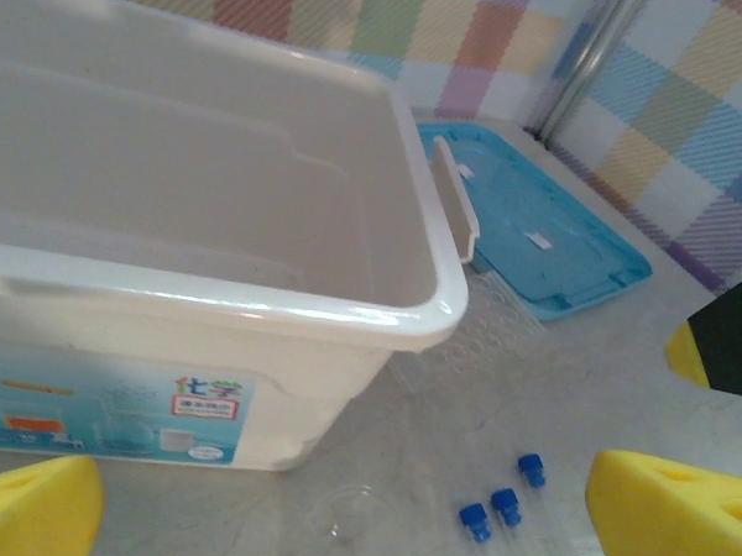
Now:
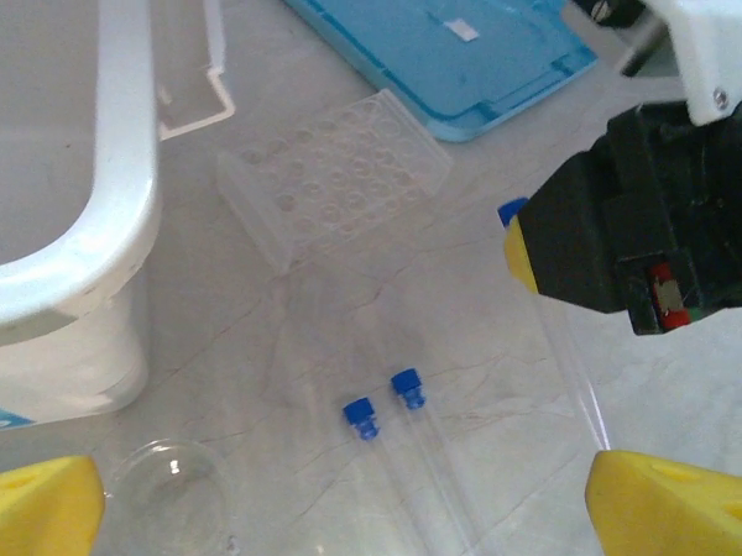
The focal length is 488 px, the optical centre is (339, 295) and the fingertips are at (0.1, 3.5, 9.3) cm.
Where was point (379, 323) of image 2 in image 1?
[483, 447]
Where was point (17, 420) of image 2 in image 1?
[227, 455]
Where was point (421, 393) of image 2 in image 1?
[518, 511]
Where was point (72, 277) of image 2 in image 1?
[439, 321]
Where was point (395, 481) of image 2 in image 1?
out of view
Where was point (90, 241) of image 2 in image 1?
[446, 305]
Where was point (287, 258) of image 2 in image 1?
[416, 382]
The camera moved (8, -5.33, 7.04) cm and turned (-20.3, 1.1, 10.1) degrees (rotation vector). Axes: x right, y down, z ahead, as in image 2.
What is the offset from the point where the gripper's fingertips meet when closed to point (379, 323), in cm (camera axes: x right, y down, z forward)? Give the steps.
Same point in image 1: (483, 447)
Lens distortion: small
Without the rotation = (483, 447) rotated by (20.3, -1.1, -10.1) degrees = (476, 245)
Disparity in x = 476 - 379 = 97 px
Pixels from centre = 476 - 339 = 137 px
Depth = (focal length * move right - pixels from centre * move ahead) / disparity = (488 * 8 - 137 * 7.04) / 97 = (3904 - 964.48) / 97 = 2939.52 / 97 = 30.3 cm
Right of the camera = (x - centre x) * depth / focal length = (379 - 339) * 30.3 / 488 = 2.5 cm
Down from the camera = (y - centre y) * depth / focal length = (323 - 295) * 30.3 / 488 = 1.7 cm
Offset = (right, down, depth) - fingertips = (2.5, 1.7, 30.3) - (0.1, 3.5, 9.3) = (2.4, -1.8, 21.0) cm
Between the fingers? no
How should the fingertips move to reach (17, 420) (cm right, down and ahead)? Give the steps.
Same point in image 1: (227, 455)
Lens distortion: small
Without the rotation = (227, 455) rotated by (20.3, -1.1, -10.1) degrees = (237, 295)
Disparity in x = 237 - 17 = 220 px
Pixels from centre = 237 - 339 = -102 px
Depth = (focal length * move right - pixels from centre * move ahead) / disparity = (488 * 8 - (-102) * 7.04) / 220 = (3904 - (-718.08)) / 220 = 4622.08 / 220 = 21.0 cm
Right of the camera: about -14.0 cm
Down from the camera: about 5.5 cm
Offset = (right, down, depth) - fingertips = (-14.0, 5.5, 21.0) - (0.1, 3.5, 9.3) = (-14.1, 2.0, 11.7) cm
Between the fingers? no
